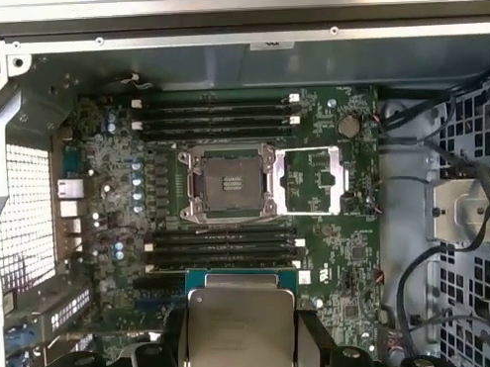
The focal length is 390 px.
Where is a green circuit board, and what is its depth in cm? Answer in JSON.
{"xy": [139, 187], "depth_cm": 38.2}
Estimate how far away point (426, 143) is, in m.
0.389
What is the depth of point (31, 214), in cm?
31.0
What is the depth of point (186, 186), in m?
0.383
